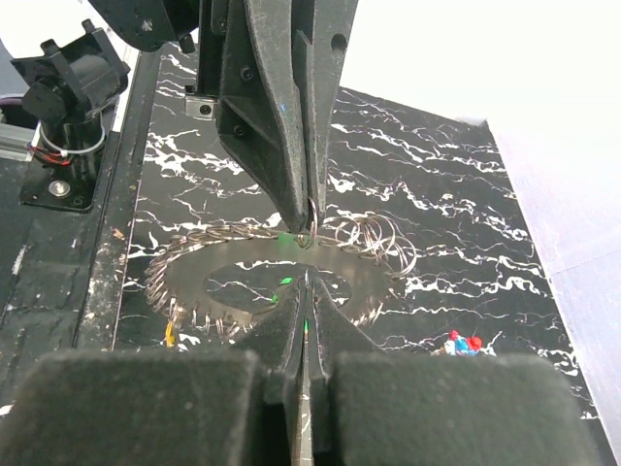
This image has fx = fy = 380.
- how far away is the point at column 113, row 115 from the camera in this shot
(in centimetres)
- Around 49.9 cm
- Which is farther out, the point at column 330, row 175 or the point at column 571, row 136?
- The point at column 571, row 136
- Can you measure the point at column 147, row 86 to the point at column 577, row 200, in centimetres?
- Around 74.2 cm
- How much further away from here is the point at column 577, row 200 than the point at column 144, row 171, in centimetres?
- Around 19.2 cm
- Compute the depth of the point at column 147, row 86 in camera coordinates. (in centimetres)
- Around 54.9 cm
